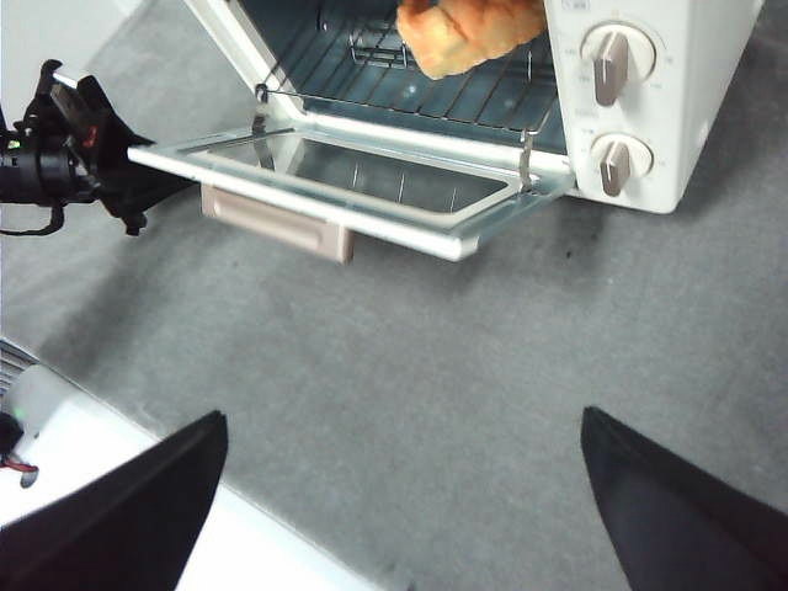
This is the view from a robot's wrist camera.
Q1. Could you tell me how far to the left or right the oven is from the fingers?
[1] 4in right
[2] 4in left
A1. [1]

Q2. sideways offset the golden-orange bread @ x=452, y=36 vs gripper
[1] 1in right
[2] 1in left
A2. [1]

Q3. In the direction the gripper is pointing, how far off is the golden-orange bread @ x=452, y=36?
[1] 19in
[2] 33in
[3] 10in
A3. [3]

Q4. In this picture, how far from the camera is the oven?
[1] 12in
[2] 26in
A4. [1]

